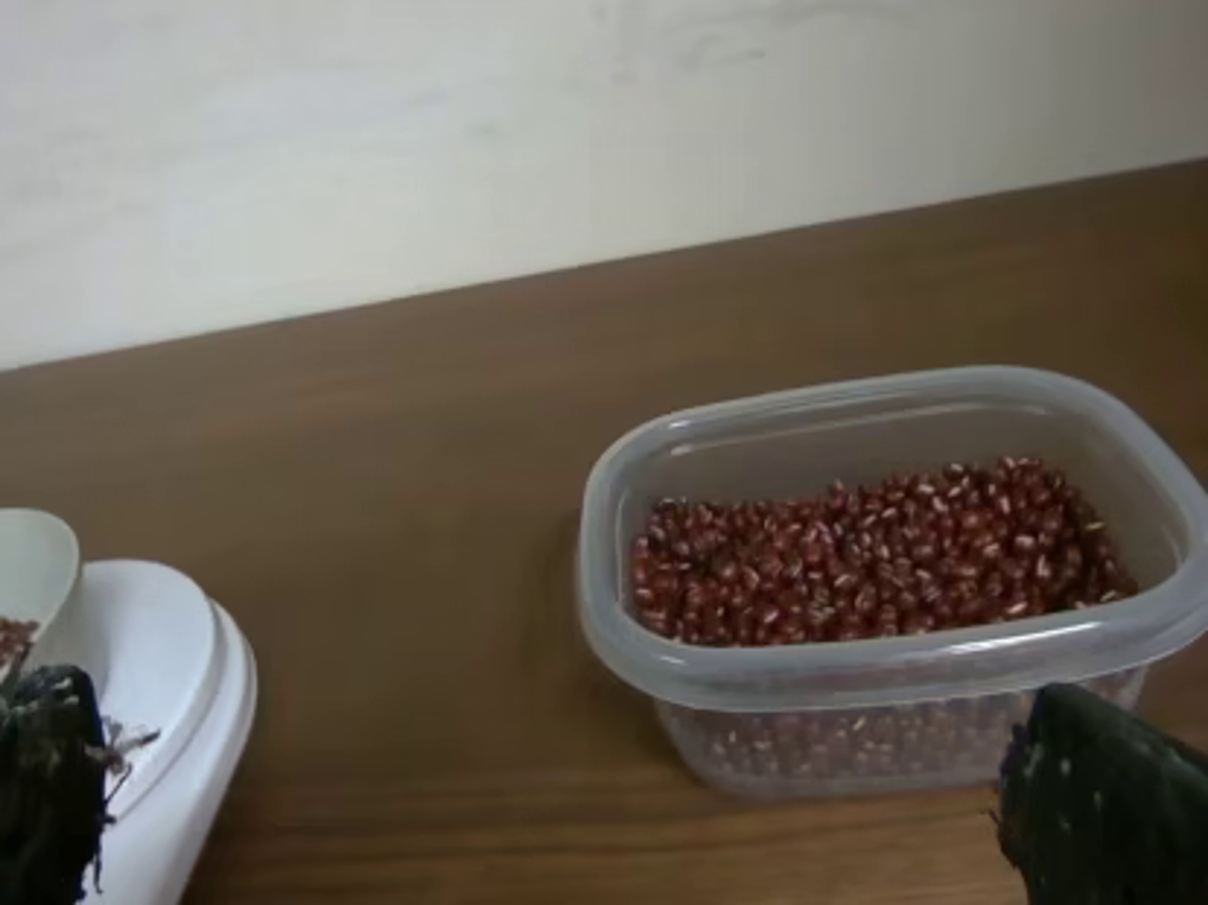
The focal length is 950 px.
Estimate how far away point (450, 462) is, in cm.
45.7
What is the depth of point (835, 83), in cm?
57.1
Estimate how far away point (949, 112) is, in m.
0.576
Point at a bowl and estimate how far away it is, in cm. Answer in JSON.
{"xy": [859, 716], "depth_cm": 23.7}
